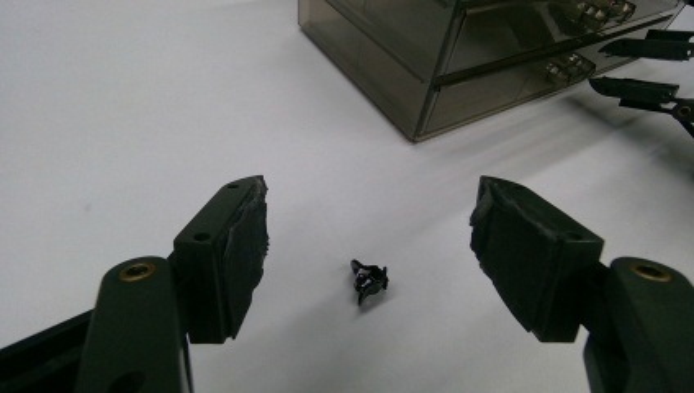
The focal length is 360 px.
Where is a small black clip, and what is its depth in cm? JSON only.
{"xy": [370, 279], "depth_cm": 12.6}
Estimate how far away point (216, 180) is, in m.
0.157
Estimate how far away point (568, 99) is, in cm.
23.2
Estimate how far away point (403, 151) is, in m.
0.182
